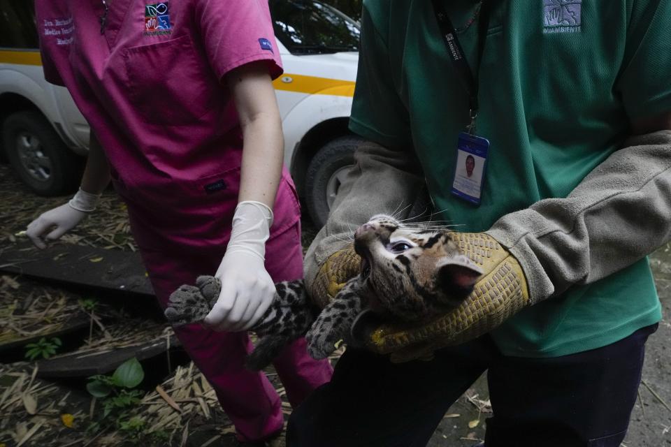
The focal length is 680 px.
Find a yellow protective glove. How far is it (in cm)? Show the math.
Position in the image: (446, 326)
Endpoints: (316, 303), (528, 290)
Span in pixels = √((528 − 316)² + (303 − 290)²) = 212 px
Real span ≈ 29.0 cm
Distance from the camera = focal length × real span / span in pixels = 680 × 29.0 / 212 = 93.0 cm
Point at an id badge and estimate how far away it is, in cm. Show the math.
Position in the image: (470, 167)
Endpoints: (467, 200), (473, 135)
Span in pixels = √((473 − 467)² + (200 − 135)²) = 65 px
Real span ≈ 9.8 cm
Distance from the camera = focal length × real span / span in pixels = 680 × 9.8 / 65 = 102.5 cm
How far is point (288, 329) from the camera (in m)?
1.117
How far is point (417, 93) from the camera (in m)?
1.037
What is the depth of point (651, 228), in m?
0.933
